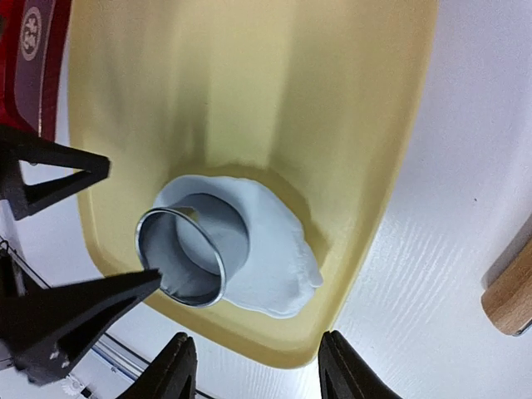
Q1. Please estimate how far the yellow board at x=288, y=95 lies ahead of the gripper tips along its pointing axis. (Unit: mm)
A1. The axial distance from the jaws to the yellow board at x=288, y=95 is 74 millimetres.

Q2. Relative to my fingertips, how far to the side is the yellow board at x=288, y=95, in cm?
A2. I need to move sideways to line up with the yellow board at x=288, y=95, and the move is 1.1 centimetres to the right.

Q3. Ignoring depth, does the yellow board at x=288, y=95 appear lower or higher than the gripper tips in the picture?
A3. In the picture, the yellow board at x=288, y=95 appears higher than the gripper tips.

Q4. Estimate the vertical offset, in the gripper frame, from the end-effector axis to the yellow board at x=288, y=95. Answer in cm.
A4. The TCP, moving up or down in the gripper's frame to center on the yellow board at x=288, y=95, needs to go 7.5 centimetres up.

